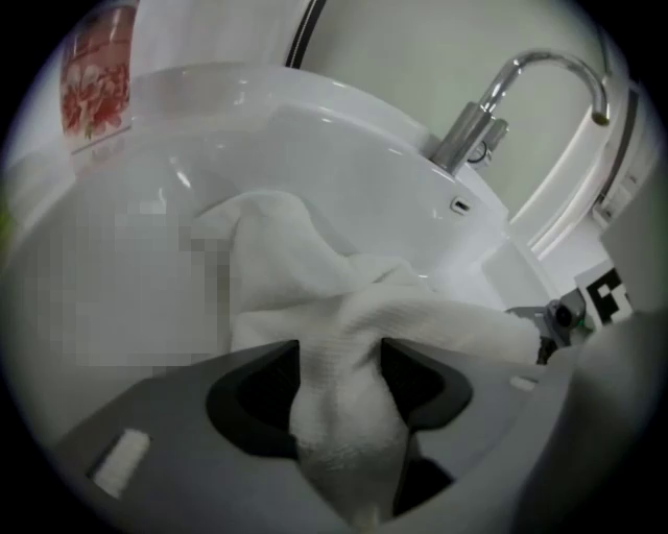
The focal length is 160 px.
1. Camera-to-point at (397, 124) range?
15.9 cm
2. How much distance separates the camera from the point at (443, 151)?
16.3 cm
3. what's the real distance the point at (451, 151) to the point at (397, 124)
8.2 cm
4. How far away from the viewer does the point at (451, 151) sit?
15.7 cm
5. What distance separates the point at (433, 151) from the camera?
17.6 cm
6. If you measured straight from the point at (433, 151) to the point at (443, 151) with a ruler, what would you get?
1.7 cm
